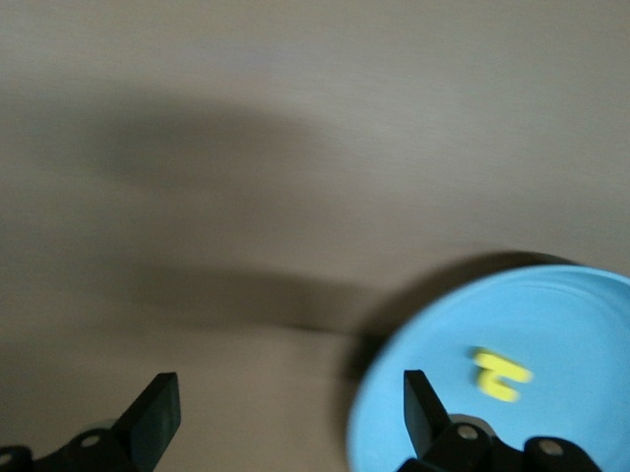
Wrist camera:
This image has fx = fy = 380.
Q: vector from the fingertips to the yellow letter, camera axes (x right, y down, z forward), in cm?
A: (11.4, 1.8, 5.0)
